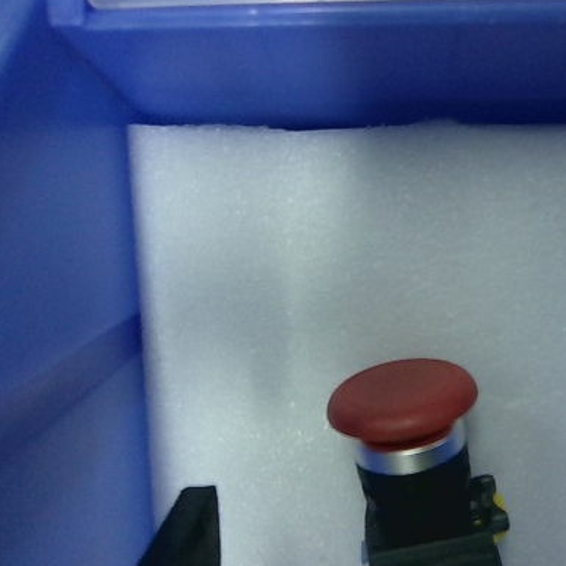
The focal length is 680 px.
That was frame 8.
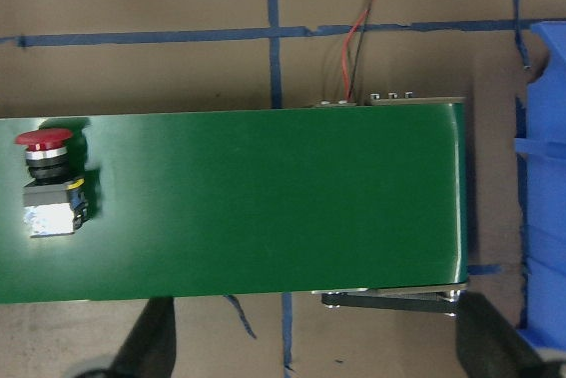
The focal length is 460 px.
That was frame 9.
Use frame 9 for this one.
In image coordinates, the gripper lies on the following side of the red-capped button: right.
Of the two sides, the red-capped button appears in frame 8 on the right.
